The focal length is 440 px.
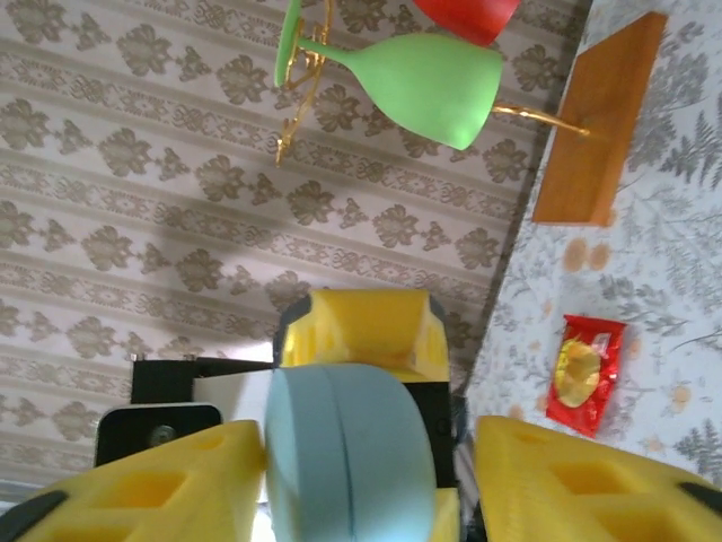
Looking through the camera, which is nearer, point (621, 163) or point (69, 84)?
point (621, 163)

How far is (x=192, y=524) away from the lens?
0.06m

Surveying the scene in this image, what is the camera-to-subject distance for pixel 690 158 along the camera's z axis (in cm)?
35.7

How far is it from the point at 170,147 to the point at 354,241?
11.77 inches

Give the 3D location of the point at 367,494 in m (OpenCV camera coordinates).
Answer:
(0.000, 0.035, 0.069)

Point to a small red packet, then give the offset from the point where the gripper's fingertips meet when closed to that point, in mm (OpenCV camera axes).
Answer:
(584, 373), offset (197, 56, 299)

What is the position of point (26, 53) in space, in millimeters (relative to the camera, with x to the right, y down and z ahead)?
(-454, -292, 587)

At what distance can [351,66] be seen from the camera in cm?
35.8

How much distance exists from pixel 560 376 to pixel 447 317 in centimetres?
30.2

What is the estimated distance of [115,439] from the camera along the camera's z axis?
0.466 ft

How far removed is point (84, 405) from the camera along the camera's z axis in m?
0.69

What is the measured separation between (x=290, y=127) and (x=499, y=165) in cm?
32.3

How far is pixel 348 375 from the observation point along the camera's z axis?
0.271 ft

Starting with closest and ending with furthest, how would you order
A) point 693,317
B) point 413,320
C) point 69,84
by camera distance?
point 413,320, point 693,317, point 69,84

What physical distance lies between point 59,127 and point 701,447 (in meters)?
0.79

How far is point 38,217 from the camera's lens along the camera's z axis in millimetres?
628

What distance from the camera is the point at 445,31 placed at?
637 millimetres
